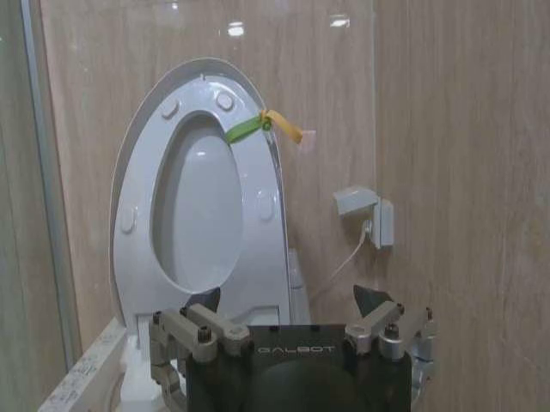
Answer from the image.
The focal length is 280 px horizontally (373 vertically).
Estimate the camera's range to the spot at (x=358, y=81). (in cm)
88.9
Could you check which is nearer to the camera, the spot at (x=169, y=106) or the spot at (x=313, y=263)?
spot at (x=169, y=106)
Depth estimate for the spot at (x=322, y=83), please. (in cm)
89.3
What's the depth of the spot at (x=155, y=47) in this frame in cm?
89.3
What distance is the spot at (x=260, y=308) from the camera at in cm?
59.1
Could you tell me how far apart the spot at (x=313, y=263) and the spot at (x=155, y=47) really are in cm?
74.1
